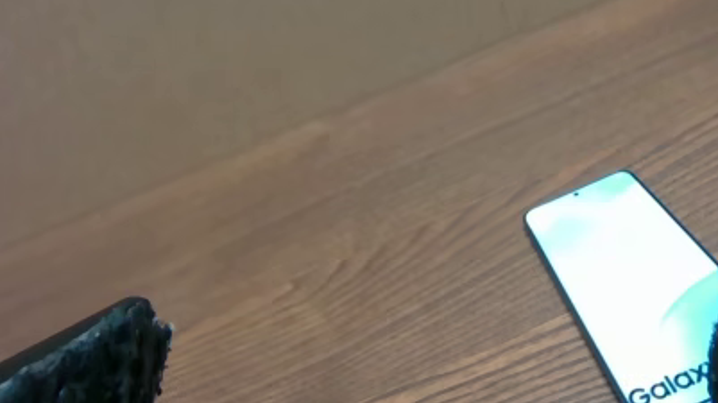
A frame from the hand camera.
I need to line up with the phone. How far sideways?
Right 10.2 centimeters.
Along the gripper's pointing direction, would the phone lie beyond a 38 centimeters advance?
No.
